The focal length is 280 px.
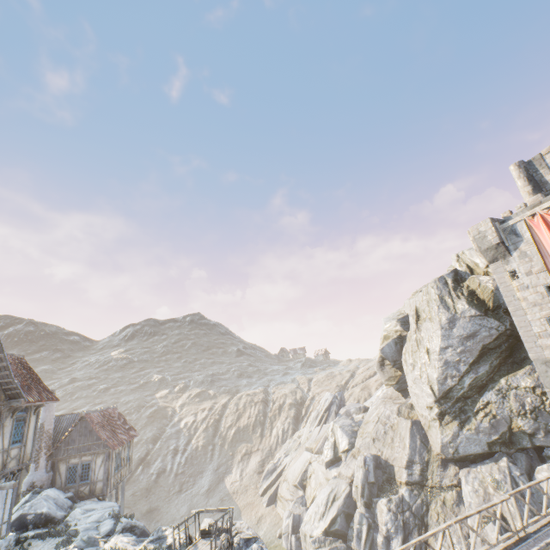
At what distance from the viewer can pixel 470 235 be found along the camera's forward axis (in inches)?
813

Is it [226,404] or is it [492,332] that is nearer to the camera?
[492,332]

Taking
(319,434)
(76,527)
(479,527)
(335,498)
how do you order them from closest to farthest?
(76,527) → (479,527) → (335,498) → (319,434)

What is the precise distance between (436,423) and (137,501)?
40.3 m

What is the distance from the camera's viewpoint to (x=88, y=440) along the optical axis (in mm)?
21812

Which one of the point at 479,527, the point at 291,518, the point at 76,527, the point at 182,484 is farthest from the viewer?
the point at 182,484

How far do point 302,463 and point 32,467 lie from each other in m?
28.1

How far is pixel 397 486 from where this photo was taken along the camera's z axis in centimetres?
2327

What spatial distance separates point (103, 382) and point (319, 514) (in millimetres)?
73625

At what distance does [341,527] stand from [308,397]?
33.2 metres

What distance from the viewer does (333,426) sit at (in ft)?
113

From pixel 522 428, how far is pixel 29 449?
30.0m

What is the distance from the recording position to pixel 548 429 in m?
17.4

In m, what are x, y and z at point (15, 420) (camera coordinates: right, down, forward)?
(-13.37, 7.51, 14.19)

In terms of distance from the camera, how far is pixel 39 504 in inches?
667

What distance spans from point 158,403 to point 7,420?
57100 mm

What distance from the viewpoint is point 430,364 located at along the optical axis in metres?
23.4

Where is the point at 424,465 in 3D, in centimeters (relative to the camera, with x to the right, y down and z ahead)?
(1264, 1604, 2317)

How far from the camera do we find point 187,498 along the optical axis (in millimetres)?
37938

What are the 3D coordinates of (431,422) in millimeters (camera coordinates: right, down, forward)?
(12957, 12176, 22719)

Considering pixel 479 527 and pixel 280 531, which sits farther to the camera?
pixel 280 531

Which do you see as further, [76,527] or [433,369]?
[433,369]

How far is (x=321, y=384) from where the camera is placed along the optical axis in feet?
208
